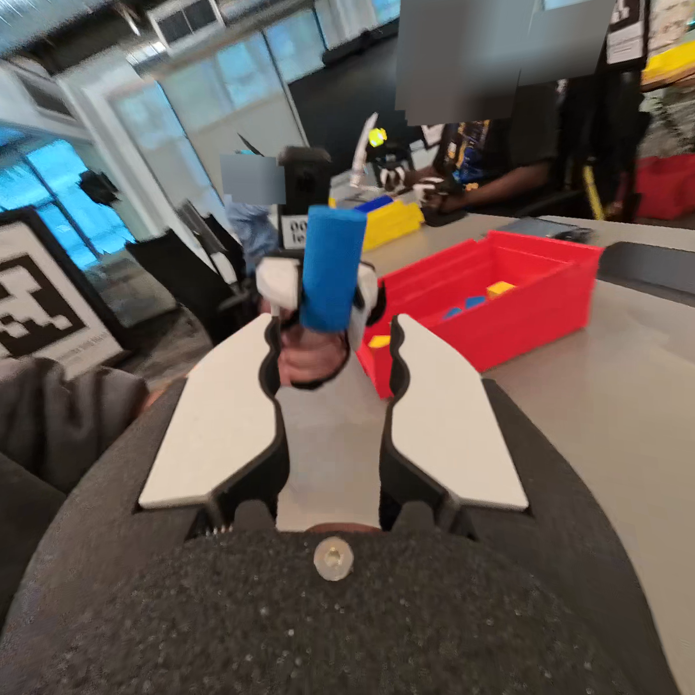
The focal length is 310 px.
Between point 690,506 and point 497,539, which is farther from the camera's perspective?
point 690,506

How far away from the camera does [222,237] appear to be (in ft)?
7.425

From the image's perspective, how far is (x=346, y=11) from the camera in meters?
3.657

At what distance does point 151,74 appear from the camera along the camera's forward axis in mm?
3727

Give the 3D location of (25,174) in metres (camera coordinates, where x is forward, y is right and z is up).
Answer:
(3.852, -4.148, 2.235)

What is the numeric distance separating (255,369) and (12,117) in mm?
4545

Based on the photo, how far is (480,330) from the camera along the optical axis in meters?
0.372

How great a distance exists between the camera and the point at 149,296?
14.145 ft

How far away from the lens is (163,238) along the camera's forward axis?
1291 millimetres

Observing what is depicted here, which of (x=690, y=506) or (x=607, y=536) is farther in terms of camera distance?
(x=690, y=506)

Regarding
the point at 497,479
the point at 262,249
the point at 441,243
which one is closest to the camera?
the point at 497,479

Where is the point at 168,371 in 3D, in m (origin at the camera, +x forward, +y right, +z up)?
(2.893, -1.687, -0.216)

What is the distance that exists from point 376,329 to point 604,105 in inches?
48.31

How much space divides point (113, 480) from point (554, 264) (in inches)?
19.91

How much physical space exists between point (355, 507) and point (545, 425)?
205 mm

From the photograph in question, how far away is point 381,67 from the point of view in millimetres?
3124

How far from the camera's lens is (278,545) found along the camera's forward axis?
51mm

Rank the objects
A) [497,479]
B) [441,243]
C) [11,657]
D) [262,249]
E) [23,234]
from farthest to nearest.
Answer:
[262,249]
[441,243]
[23,234]
[497,479]
[11,657]

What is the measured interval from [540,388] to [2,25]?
415.1 cm

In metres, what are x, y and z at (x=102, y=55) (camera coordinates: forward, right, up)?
(3.413, -2.800, 3.339)

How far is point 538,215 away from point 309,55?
4517 mm

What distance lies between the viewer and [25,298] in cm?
51.5

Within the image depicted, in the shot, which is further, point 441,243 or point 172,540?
point 441,243
